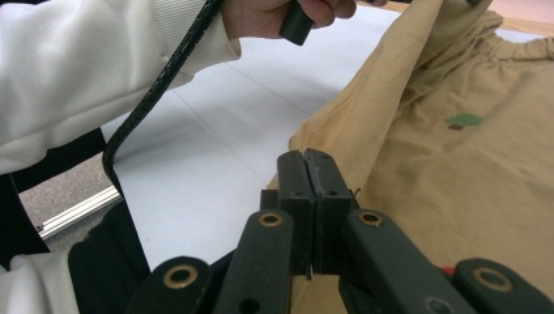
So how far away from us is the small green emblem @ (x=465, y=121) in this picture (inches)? 10.3 in.
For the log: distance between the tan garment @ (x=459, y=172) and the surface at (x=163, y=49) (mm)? Close to 260 mm.
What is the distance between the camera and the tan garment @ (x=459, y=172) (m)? It's 0.219 m away.
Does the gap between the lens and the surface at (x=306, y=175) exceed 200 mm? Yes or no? No.
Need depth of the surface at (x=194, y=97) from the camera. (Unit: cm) It's roughly 38.5 cm from the lens.
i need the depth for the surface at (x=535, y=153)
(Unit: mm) That's 224 mm.
